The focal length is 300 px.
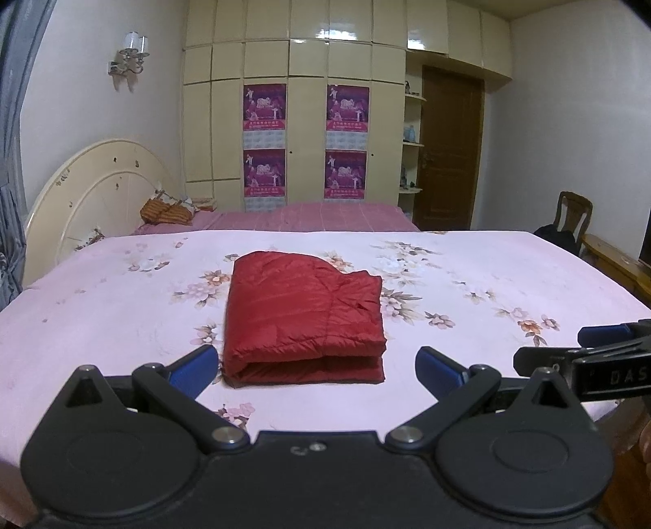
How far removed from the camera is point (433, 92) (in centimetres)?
291.4

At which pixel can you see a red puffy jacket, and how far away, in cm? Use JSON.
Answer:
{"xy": [303, 315], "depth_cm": 43.6}

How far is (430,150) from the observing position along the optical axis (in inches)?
128.10

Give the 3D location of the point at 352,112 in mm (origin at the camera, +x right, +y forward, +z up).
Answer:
(347, 2574, 1558)

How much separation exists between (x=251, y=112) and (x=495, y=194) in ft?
9.803

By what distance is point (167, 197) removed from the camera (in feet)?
6.709

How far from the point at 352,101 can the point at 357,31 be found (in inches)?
30.01

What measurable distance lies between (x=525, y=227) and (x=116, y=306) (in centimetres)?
359.2

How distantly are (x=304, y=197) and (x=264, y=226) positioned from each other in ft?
3.258

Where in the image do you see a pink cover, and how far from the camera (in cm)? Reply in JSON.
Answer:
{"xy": [317, 216], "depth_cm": 219.6}

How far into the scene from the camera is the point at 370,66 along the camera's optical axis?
236.5 cm

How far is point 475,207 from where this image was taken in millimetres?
3674

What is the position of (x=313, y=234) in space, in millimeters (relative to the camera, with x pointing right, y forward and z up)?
(-9, 995, 143)

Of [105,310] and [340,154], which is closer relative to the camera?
[105,310]

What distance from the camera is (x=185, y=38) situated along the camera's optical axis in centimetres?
204.7

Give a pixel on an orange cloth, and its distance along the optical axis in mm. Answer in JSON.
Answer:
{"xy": [164, 212], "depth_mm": 1927}

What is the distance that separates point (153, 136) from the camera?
1903 millimetres

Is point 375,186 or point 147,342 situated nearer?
point 147,342

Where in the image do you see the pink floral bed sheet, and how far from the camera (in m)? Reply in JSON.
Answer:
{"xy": [101, 309], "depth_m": 0.567}

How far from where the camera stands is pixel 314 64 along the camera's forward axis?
2327 millimetres

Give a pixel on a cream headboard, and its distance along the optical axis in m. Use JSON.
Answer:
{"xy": [93, 195], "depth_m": 1.211}
